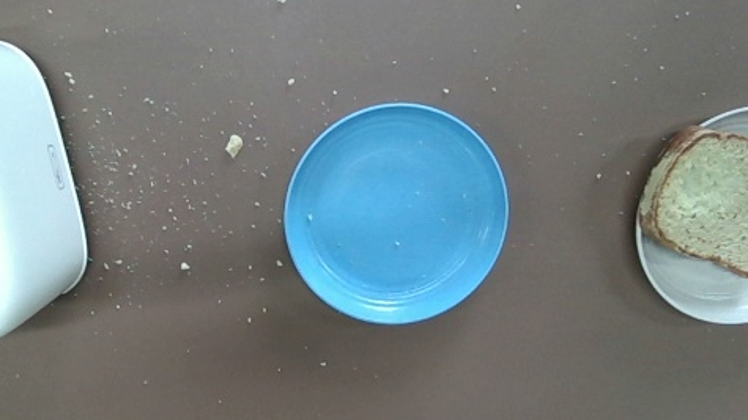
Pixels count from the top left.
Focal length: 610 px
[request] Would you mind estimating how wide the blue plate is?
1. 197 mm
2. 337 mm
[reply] 1.
